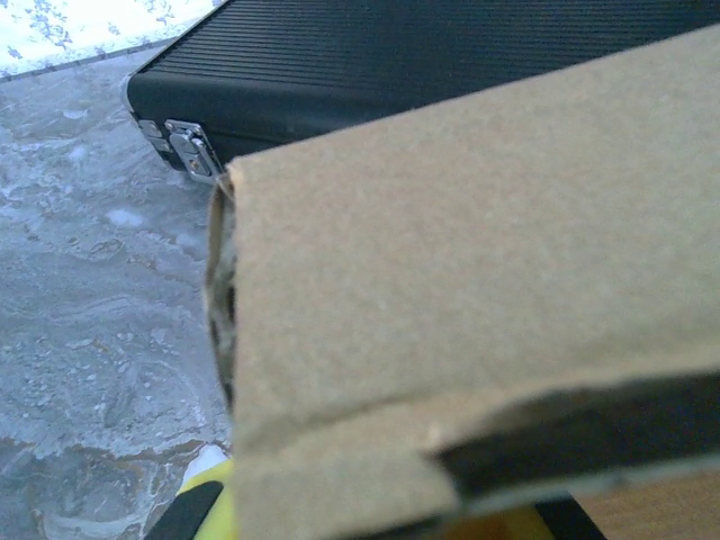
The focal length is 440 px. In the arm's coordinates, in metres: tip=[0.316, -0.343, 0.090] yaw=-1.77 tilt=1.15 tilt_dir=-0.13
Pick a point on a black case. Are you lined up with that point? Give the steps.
Black case: pixel (268, 73)
Where the gripper would land if it went straight down: (402, 509)
Gap right in the picture ≈ -0.052 m
Gap up in the picture ≈ 0.182 m
Picture right, in the arm's axes = (cos(yaw), sin(yaw)) = (cos(-1.77), sin(-1.77)) = (-0.198, -0.980)
Picture up, in the arm's axes = (-sin(yaw), cos(yaw)) = (0.980, -0.198)
Move = gap right · picture right + gap up · picture up = -0.052 · (-0.198, -0.980) + 0.182 · (0.980, -0.198) = (0.189, 0.015) m
Goal = tip + move = (0.316, -0.343) + (0.189, 0.015) = (0.505, -0.328) m
Length of the move = √(0.189² + 0.015²) = 0.190 m
Lined up (within 0.02 m)? 0.190 ≥ 0.02, so no
